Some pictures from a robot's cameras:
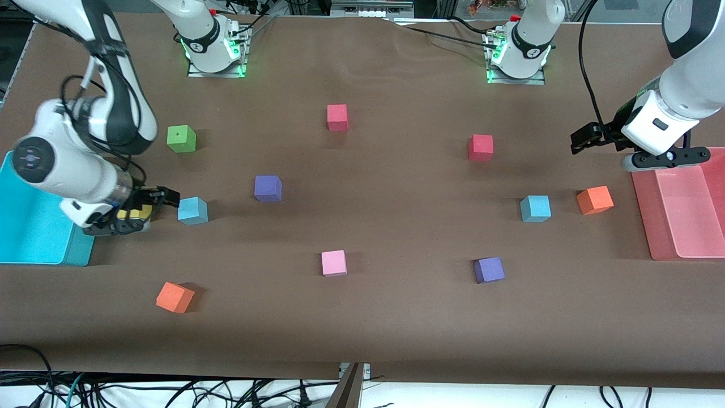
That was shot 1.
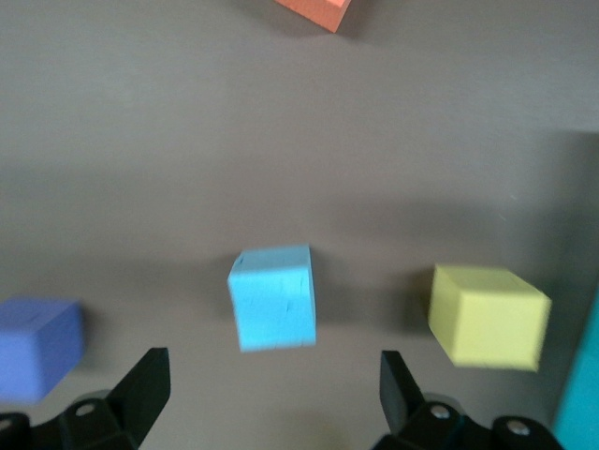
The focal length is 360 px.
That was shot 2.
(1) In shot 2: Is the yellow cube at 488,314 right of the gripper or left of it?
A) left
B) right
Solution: B
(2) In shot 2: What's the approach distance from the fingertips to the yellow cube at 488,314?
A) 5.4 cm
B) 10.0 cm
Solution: B
